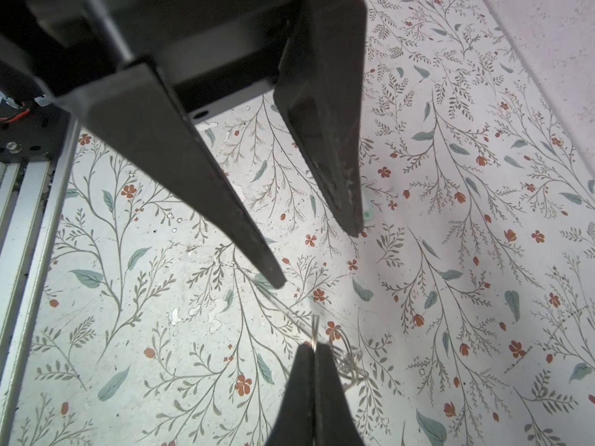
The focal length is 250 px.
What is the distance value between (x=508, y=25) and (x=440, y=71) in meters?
0.247

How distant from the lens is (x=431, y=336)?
0.846 feet

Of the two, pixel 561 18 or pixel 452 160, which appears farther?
pixel 561 18

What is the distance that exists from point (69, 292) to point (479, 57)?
66.9 cm

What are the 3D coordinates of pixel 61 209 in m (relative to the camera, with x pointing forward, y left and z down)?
(0.292, 0.256, -0.014)

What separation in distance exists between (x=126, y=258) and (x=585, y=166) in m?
0.632

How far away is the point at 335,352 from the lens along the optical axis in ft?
0.821

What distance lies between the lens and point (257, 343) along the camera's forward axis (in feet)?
0.822

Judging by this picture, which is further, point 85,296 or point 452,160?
point 452,160

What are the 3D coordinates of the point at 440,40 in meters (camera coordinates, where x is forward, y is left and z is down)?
(0.431, -0.262, -0.313)

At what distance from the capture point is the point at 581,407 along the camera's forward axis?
23.9cm

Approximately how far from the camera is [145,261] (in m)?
0.274

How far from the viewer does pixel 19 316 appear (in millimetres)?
251

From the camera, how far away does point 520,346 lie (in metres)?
0.257

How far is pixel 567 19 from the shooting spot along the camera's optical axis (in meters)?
0.380

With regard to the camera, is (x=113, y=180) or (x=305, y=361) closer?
(x=305, y=361)

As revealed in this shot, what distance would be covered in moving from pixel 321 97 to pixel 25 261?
34.9 cm

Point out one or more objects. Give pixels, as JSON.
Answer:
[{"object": "wire rings", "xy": [348, 364]}]
